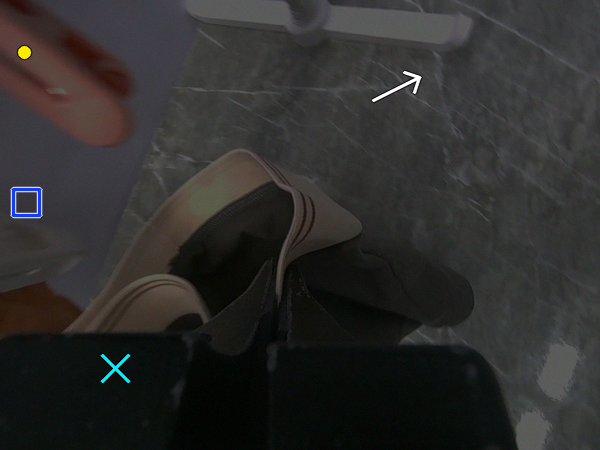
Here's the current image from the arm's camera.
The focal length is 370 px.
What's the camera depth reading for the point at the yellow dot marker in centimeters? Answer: 7.0 centimeters
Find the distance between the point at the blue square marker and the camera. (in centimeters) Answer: 43.2 centimeters
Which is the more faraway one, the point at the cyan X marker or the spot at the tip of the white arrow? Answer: the spot at the tip of the white arrow
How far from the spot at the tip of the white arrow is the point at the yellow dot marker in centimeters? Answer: 39.6 centimeters
